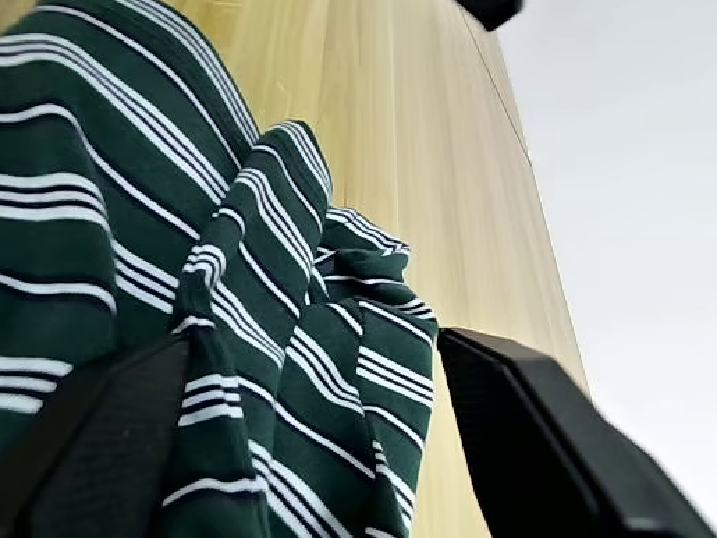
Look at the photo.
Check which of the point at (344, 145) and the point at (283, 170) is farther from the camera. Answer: It's the point at (344, 145).
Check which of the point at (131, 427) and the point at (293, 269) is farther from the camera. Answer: It's the point at (293, 269).
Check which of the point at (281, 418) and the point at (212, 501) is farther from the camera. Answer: It's the point at (281, 418).
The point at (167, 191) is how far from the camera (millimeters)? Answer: 121mm from the camera.
